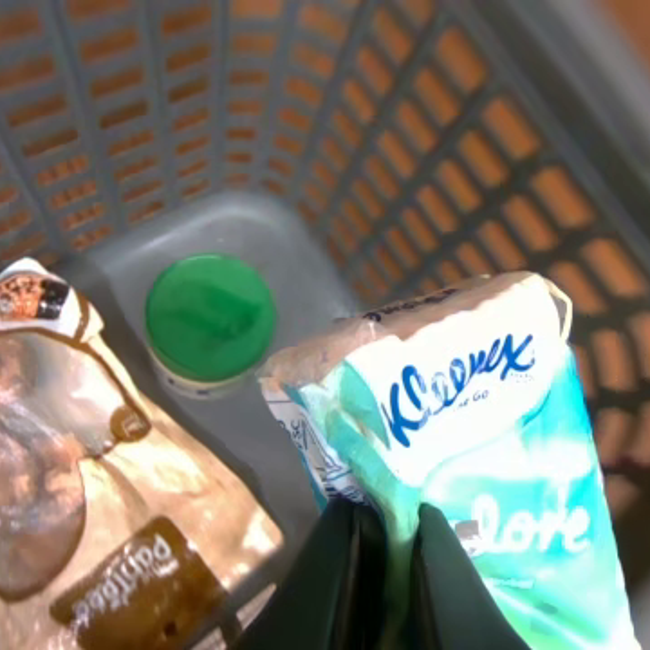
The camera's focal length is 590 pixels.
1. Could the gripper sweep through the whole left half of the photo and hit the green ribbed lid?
yes
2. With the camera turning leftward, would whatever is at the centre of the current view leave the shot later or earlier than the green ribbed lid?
earlier
